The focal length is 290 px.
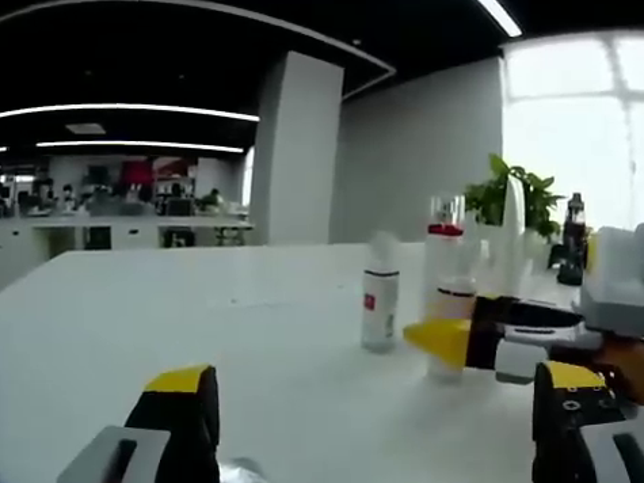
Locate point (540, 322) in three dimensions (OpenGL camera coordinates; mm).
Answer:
(164, -64, -167)

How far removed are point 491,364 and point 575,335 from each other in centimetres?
5.9

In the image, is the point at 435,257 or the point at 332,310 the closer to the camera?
the point at 435,257

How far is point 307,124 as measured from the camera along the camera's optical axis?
9.006ft

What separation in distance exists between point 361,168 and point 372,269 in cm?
339.5

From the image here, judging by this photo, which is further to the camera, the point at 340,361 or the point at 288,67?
the point at 288,67

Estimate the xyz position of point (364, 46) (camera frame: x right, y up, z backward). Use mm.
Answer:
(361, 2039, -2495)

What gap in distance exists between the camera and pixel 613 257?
0.108 meters

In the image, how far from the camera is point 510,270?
25.7 centimetres

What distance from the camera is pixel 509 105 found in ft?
6.169

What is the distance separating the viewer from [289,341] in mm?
305

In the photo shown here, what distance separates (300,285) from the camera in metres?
0.542

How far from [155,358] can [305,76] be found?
9.929ft

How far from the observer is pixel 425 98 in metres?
2.650

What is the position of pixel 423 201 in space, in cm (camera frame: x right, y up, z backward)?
(100.5, 40.0, -271.6)

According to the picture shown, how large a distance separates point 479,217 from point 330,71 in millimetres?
2618

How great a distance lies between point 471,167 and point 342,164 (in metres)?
1.947

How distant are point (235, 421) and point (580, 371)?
0.201 m

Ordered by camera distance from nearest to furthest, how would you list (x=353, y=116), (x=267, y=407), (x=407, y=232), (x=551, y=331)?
(x=551, y=331) → (x=267, y=407) → (x=407, y=232) → (x=353, y=116)

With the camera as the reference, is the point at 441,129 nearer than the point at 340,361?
No

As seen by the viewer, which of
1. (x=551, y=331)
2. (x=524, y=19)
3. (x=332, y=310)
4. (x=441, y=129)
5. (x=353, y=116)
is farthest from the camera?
(x=353, y=116)

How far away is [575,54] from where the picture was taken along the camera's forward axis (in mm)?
1250

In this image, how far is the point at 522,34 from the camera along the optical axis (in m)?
1.534
